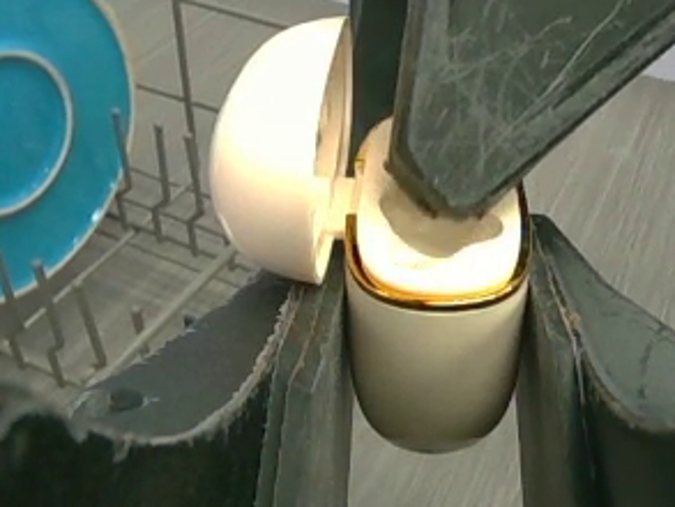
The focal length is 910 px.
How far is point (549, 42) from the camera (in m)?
0.115
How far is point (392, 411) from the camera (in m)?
0.111
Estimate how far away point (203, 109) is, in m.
0.689
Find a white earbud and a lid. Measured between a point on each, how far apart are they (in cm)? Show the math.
White earbud: pixel (436, 286), depth: about 10.1 cm
Lid: pixel (282, 137), depth: about 9.8 cm
Difference in the image plane: about 2.4 cm
Depth difference = 10.1 - 9.8 = 0.3 cm
Distance = sqrt(difference in the image plane^2 + depth difference^2) = sqrt(2.4^2 + 0.3^2) = 2.4 cm
